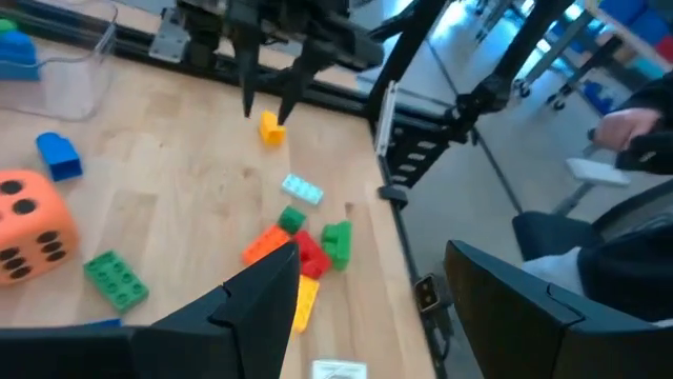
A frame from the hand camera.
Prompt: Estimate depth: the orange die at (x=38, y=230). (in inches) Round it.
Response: The camera sees the orange die at (x=38, y=230) at a depth of 12 in.

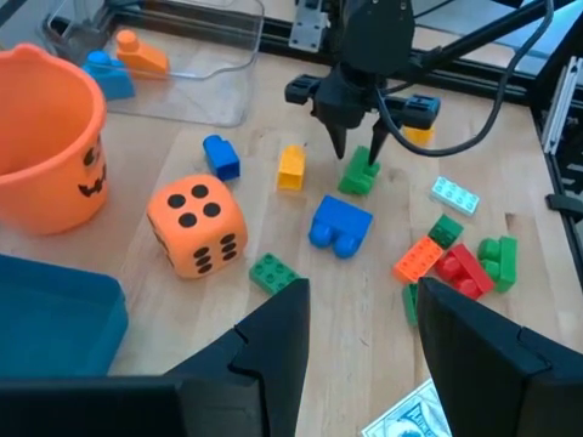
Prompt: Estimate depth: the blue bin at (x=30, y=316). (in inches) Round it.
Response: The camera sees the blue bin at (x=30, y=316) at a depth of 15 in.

